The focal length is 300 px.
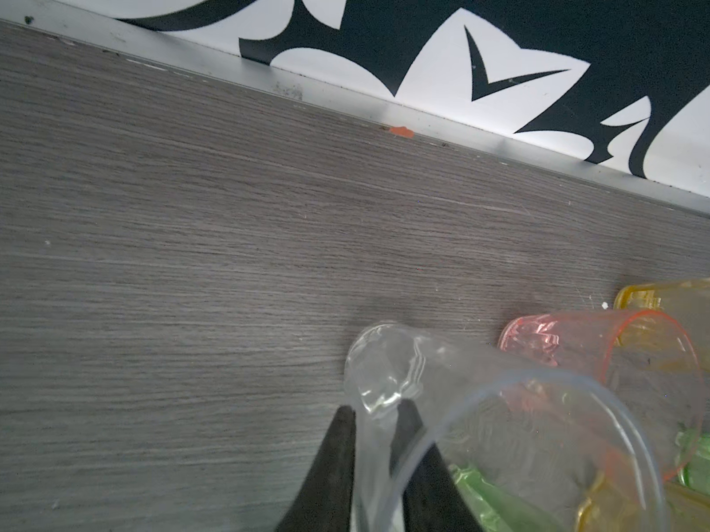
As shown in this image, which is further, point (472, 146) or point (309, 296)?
point (472, 146)

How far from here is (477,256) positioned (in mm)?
238

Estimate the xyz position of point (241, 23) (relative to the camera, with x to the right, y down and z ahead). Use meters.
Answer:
(-0.074, -0.149, 0.195)

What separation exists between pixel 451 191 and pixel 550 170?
116 millimetres

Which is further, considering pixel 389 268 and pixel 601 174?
pixel 601 174

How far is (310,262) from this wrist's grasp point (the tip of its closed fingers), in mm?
125

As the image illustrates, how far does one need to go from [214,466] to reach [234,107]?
0.208m

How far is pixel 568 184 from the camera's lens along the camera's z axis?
0.271m

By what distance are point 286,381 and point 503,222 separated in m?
0.207

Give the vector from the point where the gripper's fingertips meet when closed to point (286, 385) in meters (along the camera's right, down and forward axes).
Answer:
(-0.048, 0.023, 0.101)

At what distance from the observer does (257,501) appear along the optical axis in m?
0.189

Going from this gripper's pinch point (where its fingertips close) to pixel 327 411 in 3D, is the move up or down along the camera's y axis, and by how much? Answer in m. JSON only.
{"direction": "down", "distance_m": 0.042}

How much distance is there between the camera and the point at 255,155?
0.201 metres

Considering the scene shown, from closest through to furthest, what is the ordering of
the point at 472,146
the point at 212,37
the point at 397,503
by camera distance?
the point at 397,503 < the point at 212,37 < the point at 472,146

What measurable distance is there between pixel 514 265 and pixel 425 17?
185 millimetres

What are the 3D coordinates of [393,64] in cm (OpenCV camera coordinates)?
(2.9, -13.9, 21.2)

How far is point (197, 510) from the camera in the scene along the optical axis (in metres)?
0.181

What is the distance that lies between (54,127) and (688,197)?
589 mm

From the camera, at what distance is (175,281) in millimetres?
186

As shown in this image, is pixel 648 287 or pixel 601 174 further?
pixel 601 174

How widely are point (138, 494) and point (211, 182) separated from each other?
16.8cm

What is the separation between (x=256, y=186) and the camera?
7.87 inches

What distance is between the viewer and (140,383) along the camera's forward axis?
0.586 feet

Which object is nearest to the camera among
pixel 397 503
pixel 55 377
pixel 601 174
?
pixel 397 503

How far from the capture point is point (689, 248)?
1.013 ft

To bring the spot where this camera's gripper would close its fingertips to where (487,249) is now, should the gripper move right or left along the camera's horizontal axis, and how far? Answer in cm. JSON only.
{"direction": "right", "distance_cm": 10.5}

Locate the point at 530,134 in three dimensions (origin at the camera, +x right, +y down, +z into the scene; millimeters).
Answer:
(169, -118, 268)
